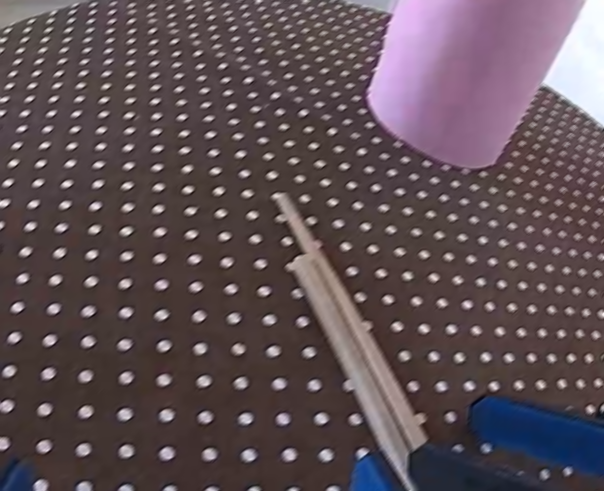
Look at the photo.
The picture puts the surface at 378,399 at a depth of 0.178 m.
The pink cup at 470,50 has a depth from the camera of 0.242 m.
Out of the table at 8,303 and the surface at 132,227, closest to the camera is the table at 8,303.
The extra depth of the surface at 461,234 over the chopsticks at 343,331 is 0.057 m.
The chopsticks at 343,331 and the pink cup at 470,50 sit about 0.145 m from each other.
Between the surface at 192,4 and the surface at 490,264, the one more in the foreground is the surface at 490,264.
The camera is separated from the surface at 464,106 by 0.262 m.
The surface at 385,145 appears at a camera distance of 0.279 m.
